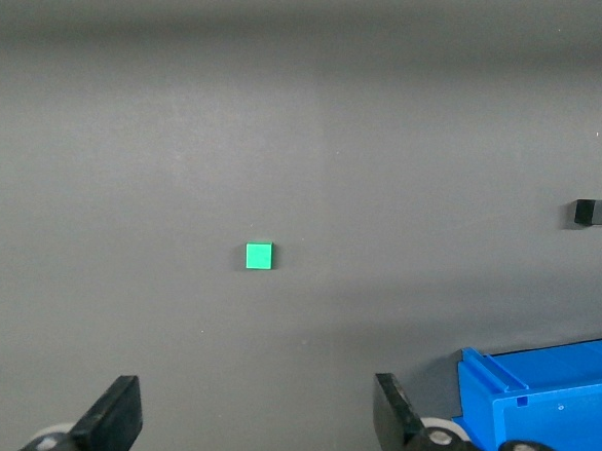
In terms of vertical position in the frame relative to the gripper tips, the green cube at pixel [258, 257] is further up.
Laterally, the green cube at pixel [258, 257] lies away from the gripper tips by 0.027 metres to the left.
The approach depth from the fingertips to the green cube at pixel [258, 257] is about 0.416 metres.
